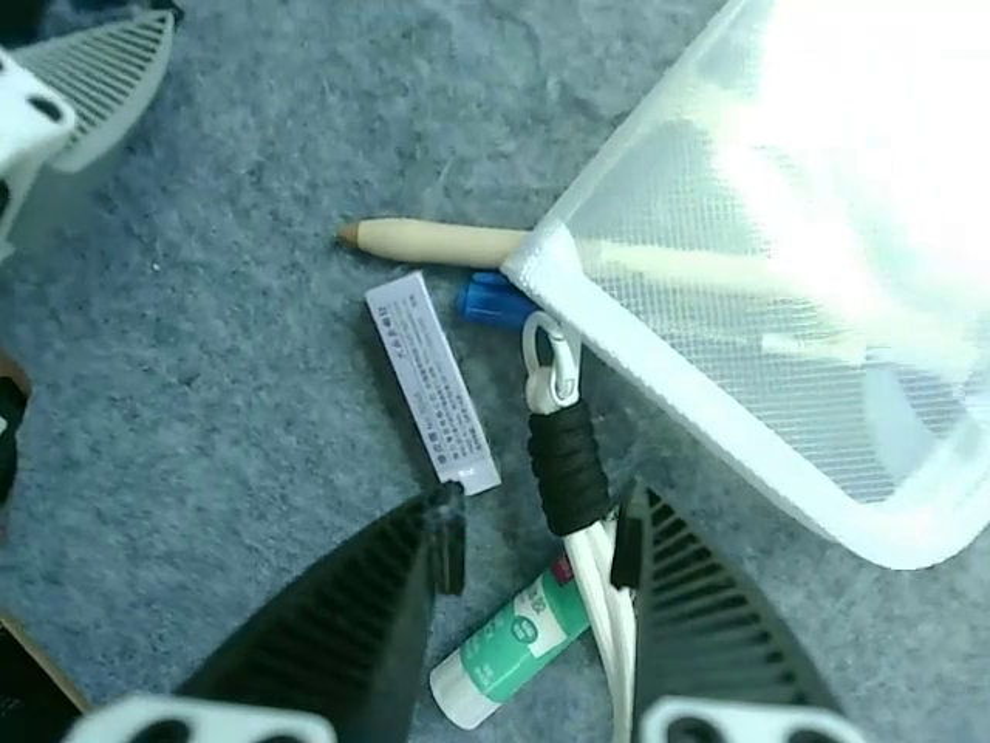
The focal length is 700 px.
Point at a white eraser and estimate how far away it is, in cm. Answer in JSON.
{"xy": [435, 386], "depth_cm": 17.9}
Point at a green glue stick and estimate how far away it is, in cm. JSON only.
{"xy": [511, 641], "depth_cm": 19.1}
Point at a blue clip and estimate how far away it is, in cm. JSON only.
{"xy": [492, 299], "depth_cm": 18.1}
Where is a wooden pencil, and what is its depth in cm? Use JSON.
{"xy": [441, 239], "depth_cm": 17.9}
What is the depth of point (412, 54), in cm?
17.8
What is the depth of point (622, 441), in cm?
19.9
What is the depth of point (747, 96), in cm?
18.3
